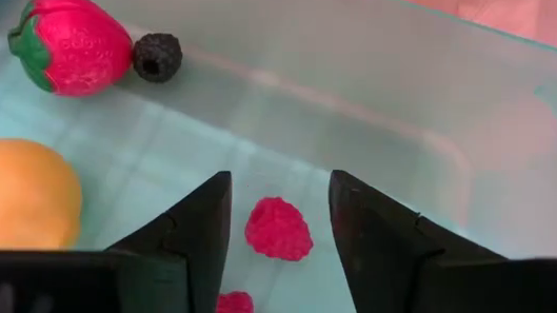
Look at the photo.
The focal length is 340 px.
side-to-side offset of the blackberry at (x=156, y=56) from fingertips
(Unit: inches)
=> left by 2.2in
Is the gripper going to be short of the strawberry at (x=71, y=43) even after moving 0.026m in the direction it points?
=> yes
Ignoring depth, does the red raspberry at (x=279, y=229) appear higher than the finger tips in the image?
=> no
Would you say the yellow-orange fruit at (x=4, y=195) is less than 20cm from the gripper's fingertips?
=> yes
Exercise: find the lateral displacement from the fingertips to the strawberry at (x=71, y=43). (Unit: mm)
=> left by 83mm
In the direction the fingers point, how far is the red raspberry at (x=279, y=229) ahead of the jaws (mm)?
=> approx. 13mm
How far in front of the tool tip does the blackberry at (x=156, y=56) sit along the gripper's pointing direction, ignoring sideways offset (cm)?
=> approx. 6.3cm
